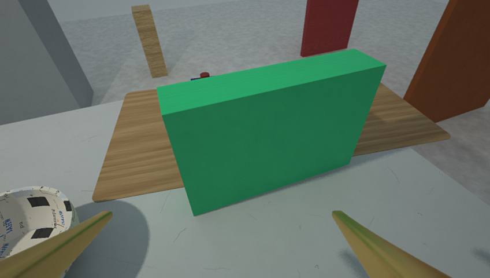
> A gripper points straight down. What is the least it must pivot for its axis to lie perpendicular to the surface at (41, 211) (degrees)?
64 degrees.
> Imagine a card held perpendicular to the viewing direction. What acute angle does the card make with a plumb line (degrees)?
41 degrees.
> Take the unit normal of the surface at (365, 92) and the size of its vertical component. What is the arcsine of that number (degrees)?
0 degrees.
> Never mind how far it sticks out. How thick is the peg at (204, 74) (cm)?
1.6 cm.
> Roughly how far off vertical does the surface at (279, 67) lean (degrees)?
90 degrees.
